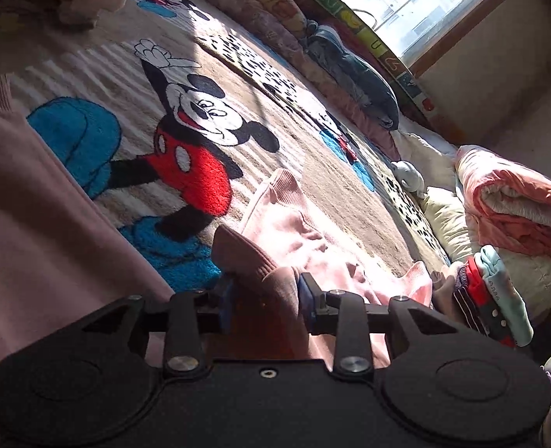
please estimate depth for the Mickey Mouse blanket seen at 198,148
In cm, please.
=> roughly 25.2 centimetres
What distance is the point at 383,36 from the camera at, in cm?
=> roughly 135.4 centimetres
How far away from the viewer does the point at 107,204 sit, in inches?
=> roughly 6.0 inches
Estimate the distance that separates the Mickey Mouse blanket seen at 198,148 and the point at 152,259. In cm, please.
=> roughly 13.2 centimetres
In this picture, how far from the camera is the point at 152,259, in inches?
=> roughly 6.1 inches
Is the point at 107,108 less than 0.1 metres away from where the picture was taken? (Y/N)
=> N
